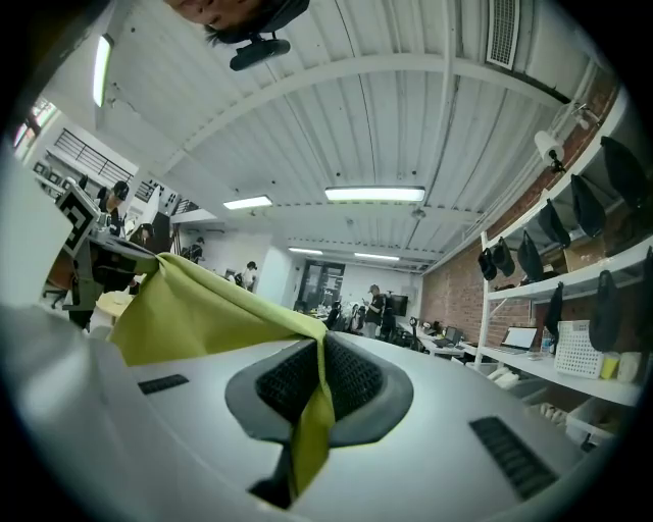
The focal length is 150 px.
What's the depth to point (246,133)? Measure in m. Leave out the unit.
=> 1.51
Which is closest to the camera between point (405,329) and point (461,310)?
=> point (461,310)
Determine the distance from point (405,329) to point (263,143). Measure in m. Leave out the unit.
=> 4.82
